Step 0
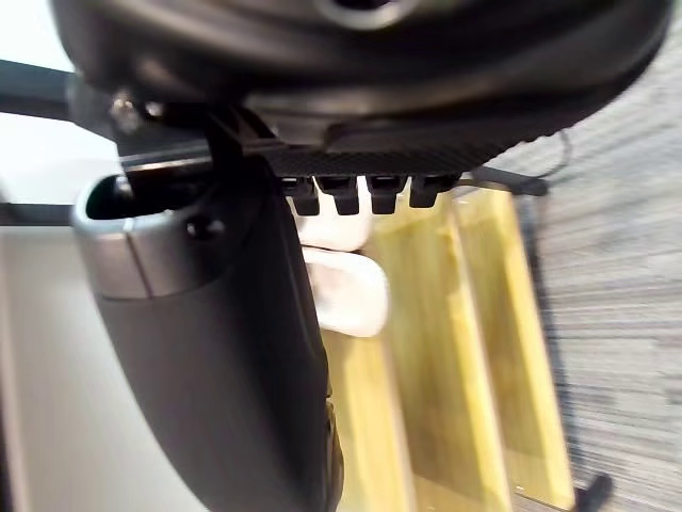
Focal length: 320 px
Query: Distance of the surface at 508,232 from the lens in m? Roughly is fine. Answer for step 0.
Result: 0.58 m
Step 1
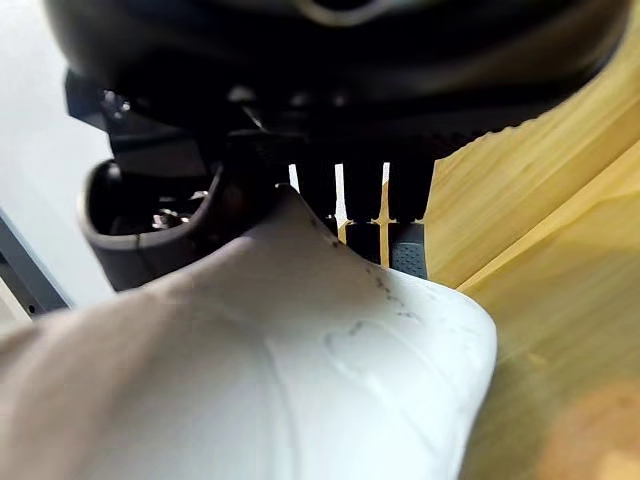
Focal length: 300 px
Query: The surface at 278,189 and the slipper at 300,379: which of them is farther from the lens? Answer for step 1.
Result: the surface at 278,189
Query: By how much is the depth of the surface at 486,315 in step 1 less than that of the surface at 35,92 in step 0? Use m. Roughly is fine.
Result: 0.08 m
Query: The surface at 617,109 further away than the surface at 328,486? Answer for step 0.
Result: yes
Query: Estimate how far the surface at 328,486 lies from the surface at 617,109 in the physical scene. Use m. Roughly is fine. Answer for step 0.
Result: 0.71 m
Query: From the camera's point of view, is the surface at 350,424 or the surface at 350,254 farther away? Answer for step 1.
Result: the surface at 350,254
